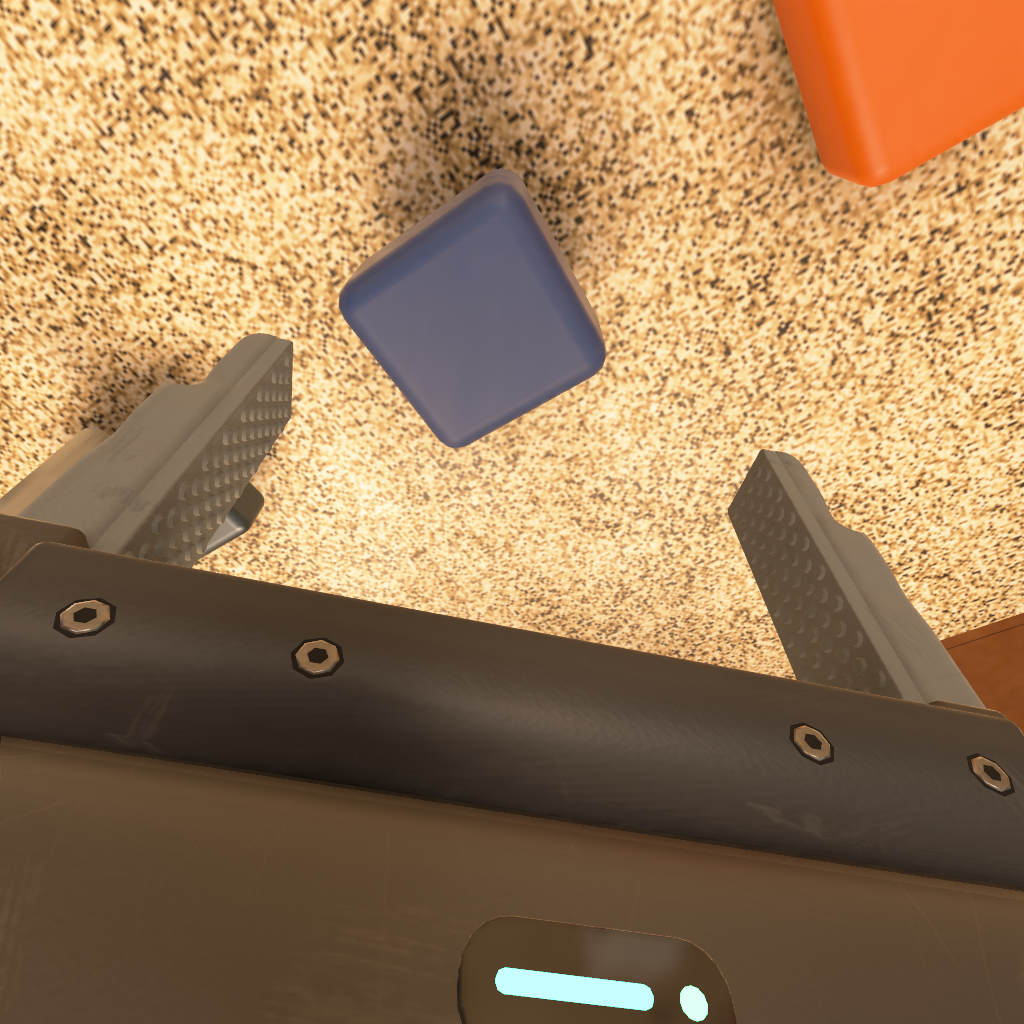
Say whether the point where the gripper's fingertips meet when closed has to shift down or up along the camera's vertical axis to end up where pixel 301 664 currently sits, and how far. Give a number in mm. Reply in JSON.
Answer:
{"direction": "down", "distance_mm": 33}

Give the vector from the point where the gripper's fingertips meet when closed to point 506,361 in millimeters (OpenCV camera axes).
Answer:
(-6, -53, 149)

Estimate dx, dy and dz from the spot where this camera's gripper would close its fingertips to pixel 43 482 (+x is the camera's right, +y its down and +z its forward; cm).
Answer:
(-26.2, 0.3, 19.5)

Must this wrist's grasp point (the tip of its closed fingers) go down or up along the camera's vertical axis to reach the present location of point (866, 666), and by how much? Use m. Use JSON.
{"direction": "down", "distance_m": 0.044}

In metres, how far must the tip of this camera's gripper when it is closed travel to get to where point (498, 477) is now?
0.29

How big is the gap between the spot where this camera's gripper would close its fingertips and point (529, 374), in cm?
15.9

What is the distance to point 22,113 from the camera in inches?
12.67

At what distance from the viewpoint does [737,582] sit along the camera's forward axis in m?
0.50

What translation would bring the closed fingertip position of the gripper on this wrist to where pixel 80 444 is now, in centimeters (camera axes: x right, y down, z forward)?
(-26.3, -2.1, 22.7)

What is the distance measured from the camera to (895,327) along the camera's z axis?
1.239 ft

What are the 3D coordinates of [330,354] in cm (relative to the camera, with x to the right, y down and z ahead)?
(-11.4, -9.9, 39.4)

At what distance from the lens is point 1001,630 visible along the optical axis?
184.8cm

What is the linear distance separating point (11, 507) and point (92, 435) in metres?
0.08

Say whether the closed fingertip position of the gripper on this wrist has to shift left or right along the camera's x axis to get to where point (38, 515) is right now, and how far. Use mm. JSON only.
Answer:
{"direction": "left", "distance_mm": 65}

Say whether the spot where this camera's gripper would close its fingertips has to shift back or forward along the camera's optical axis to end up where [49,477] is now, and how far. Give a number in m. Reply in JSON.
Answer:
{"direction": "forward", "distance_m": 0.199}

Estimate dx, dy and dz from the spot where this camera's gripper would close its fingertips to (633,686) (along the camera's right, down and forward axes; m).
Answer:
(0.009, 0.037, -0.086)

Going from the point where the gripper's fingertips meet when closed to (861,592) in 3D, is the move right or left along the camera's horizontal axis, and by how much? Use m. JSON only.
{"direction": "right", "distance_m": 0.058}

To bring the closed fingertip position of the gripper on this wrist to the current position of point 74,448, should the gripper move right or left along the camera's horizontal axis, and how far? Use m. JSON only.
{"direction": "left", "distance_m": 0.264}
